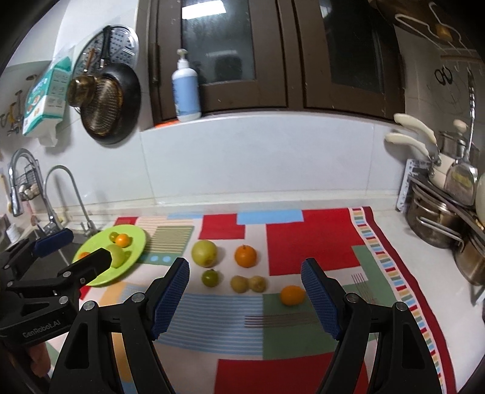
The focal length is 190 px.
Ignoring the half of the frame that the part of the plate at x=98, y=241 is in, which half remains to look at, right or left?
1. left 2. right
2
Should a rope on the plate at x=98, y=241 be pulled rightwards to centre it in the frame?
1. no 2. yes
2
